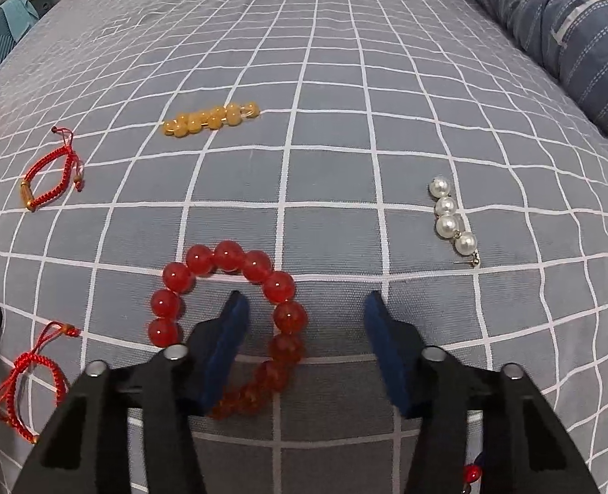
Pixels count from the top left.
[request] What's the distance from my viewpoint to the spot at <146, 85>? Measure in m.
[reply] about 0.20 metres
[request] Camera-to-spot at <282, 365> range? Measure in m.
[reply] about 0.11 metres
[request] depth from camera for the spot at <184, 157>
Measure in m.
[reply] about 0.15 metres
